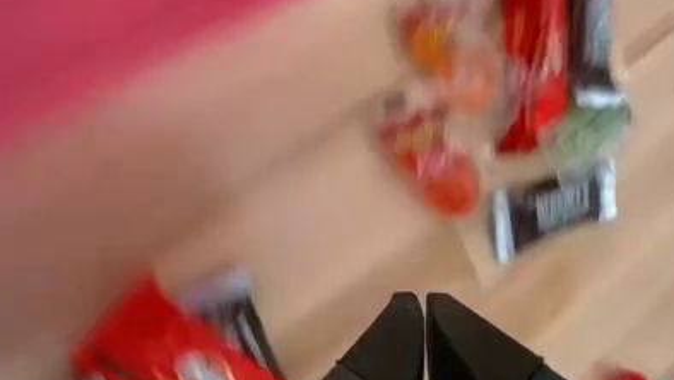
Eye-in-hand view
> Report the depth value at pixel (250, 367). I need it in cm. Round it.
roughly 19 centimeters
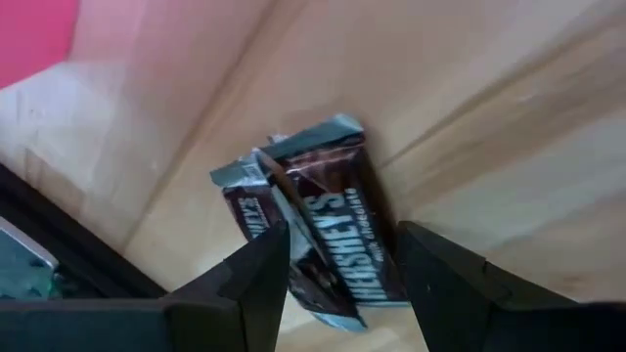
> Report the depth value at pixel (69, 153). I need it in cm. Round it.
roughly 16 centimeters
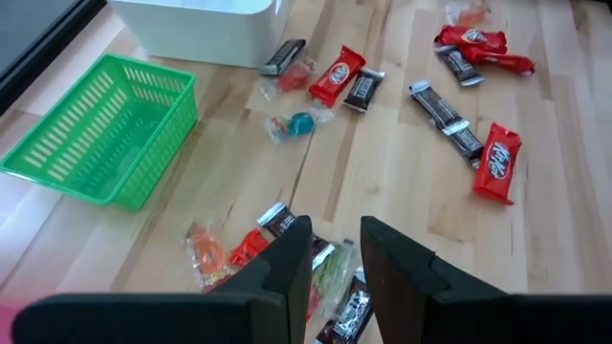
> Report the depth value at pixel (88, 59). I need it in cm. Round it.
roughly 40 centimeters
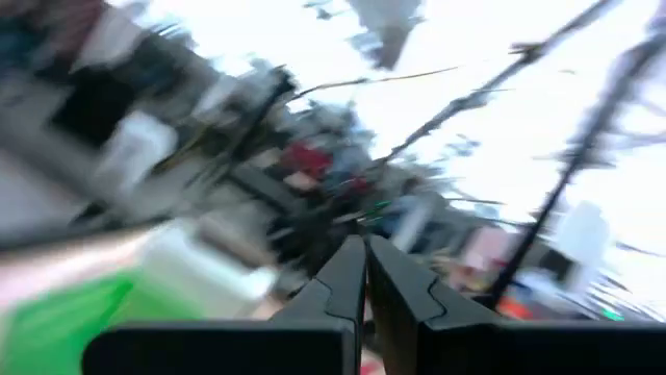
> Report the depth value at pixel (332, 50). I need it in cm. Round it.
roughly 346 centimeters
